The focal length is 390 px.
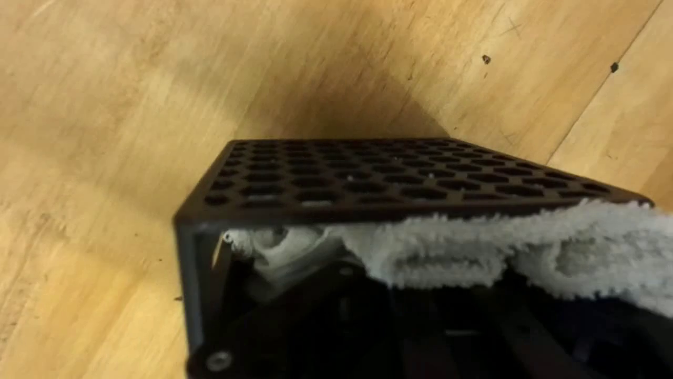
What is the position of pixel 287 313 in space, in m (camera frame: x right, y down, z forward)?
(-0.013, 0.032, 0.100)

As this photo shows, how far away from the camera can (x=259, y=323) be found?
0.315 ft

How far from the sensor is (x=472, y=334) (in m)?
0.097

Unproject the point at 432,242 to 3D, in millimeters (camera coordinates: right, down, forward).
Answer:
(24, 13, 99)

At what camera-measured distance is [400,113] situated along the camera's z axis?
22.9 centimetres

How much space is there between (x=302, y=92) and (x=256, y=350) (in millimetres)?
158

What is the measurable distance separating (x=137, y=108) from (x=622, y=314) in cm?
22.1

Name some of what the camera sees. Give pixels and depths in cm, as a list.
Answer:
- towel (447, 253): 10.2 cm

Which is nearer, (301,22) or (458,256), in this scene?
(458,256)

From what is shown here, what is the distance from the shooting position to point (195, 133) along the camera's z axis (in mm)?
213

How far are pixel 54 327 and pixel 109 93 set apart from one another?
144 millimetres

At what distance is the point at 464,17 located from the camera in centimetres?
22.0

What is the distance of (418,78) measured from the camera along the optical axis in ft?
0.739

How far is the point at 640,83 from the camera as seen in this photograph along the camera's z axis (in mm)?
250

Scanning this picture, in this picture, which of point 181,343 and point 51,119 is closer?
point 51,119

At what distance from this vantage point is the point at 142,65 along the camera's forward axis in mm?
199

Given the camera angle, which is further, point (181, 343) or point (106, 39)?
point (181, 343)

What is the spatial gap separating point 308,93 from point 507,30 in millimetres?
122
